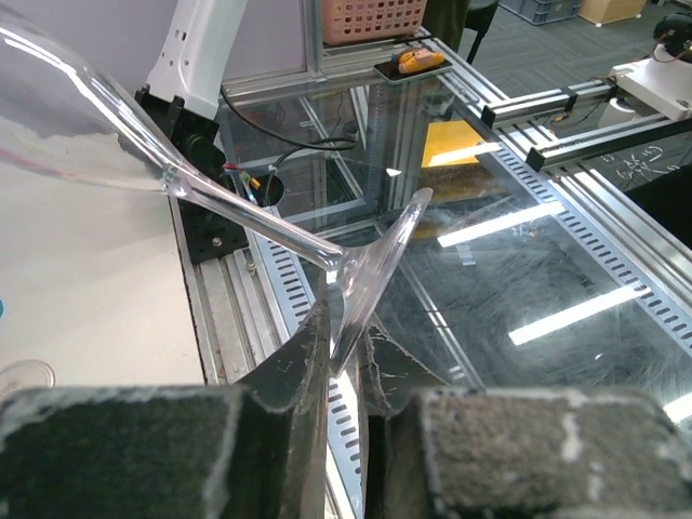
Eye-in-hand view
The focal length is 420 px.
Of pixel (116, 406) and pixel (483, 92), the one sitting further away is pixel (483, 92).
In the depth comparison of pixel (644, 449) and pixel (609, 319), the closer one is pixel (644, 449).
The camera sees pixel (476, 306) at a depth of 47 cm.
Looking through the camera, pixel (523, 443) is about 3 cm away.
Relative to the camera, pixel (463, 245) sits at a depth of 52 cm.
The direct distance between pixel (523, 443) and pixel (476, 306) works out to 45 cm.
